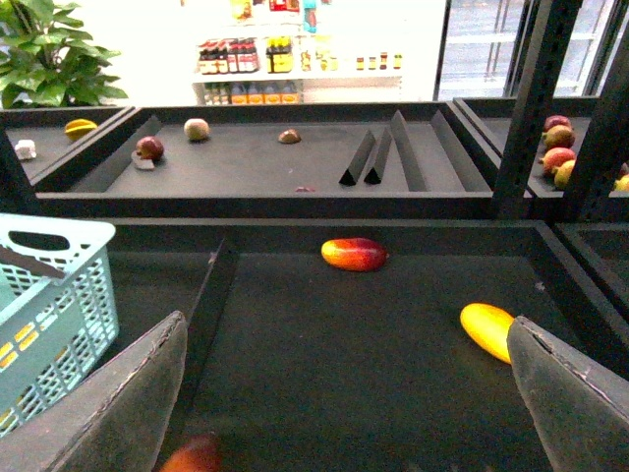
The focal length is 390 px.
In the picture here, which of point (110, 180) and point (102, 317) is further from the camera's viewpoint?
point (110, 180)

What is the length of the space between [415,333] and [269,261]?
322 mm

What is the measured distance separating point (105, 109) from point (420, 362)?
1507 mm

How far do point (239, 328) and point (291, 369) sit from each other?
0.393ft

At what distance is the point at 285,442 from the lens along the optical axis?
491mm

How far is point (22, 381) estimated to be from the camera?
0.414 meters

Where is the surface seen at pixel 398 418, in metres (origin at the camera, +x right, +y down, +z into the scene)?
(0.111, 0.235, 0.514)

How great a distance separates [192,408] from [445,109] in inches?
51.85

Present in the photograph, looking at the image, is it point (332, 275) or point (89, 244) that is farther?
point (332, 275)

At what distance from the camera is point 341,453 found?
18.84 inches

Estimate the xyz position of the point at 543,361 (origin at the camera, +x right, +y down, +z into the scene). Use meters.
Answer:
(0.050, 0.026, 0.085)

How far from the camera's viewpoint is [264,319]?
0.663 m

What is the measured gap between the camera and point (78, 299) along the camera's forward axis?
1.613 ft

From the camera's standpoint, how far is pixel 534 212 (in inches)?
32.12

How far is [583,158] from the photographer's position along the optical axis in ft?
2.342

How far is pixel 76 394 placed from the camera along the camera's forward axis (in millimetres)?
68

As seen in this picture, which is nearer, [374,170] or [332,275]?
[332,275]

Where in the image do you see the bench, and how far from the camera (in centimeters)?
(324,325), 64.5 centimeters
